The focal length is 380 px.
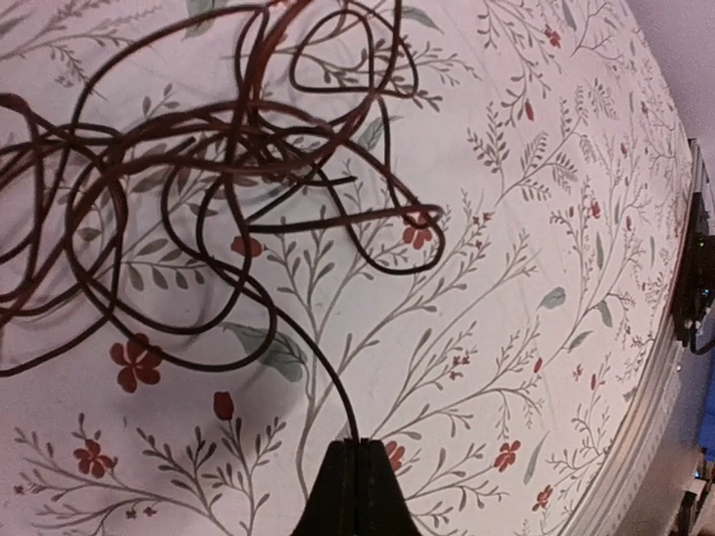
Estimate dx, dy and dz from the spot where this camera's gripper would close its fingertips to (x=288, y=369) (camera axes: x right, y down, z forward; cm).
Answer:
(-2.1, -1.8, 2.3)

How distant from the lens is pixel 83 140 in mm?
88

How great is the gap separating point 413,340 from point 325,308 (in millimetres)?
37

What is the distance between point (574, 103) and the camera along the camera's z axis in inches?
7.86

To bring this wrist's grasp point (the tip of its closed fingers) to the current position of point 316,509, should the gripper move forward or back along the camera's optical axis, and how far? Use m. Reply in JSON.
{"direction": "back", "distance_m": 0.031}

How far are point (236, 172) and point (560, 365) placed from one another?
0.608 feet

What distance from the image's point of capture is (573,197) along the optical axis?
0.626 feet

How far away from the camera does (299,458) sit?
117 millimetres

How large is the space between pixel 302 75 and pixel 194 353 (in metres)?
0.097

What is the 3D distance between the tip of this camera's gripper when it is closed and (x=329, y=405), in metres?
0.030

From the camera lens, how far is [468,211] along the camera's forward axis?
15.1 centimetres

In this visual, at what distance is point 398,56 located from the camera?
0.452ft

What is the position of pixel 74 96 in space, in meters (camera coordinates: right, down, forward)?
(-0.084, -0.050, 0.086)

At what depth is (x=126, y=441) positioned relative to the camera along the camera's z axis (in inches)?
3.62

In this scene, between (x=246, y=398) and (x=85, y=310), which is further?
(x=246, y=398)

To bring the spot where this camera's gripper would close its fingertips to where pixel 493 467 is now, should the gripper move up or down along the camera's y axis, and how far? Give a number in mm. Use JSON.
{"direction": "down", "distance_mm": 48}

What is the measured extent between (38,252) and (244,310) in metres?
0.065

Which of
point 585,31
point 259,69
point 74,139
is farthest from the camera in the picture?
point 585,31

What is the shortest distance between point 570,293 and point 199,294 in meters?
0.184

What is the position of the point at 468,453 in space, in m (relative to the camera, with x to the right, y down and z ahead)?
(0.052, 0.086, 0.151)

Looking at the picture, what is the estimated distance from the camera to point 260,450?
0.111 metres

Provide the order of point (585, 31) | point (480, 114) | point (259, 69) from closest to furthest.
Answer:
point (259, 69), point (480, 114), point (585, 31)

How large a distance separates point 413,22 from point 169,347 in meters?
0.158

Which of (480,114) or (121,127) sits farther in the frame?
(480,114)

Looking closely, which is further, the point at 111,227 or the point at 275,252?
the point at 275,252

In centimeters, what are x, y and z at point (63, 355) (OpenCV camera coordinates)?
(-8.3, 2.7, 8.5)

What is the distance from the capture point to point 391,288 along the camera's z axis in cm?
13.4
